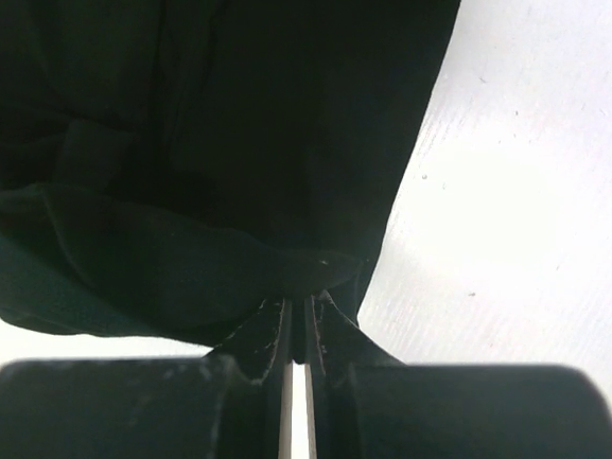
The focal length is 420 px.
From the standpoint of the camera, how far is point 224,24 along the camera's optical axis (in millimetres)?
196

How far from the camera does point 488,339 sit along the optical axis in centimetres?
24.4

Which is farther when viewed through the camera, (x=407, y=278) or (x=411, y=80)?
(x=407, y=278)

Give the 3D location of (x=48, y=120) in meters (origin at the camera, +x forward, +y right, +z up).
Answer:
(0.213, -0.135, 0.057)

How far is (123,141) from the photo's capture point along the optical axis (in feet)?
0.689

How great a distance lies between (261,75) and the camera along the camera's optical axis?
0.201m

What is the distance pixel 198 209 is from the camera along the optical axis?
218mm

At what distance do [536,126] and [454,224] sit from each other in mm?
63

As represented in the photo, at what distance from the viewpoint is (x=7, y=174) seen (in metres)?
0.206

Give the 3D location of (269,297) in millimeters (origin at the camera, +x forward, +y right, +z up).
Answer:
(117, -10, -19)

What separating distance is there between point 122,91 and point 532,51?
0.665 feet

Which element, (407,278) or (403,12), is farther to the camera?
(407,278)

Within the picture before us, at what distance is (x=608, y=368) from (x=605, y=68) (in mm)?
170

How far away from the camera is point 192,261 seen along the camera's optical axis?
5.48 inches

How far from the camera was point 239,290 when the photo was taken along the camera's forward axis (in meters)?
0.135

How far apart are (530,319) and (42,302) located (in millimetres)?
244

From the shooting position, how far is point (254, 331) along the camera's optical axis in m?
0.090

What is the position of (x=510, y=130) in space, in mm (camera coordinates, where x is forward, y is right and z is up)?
(208, 104, 50)

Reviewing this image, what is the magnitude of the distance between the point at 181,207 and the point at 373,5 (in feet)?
0.446

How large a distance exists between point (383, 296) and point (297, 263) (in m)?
0.124

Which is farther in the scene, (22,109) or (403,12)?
(22,109)
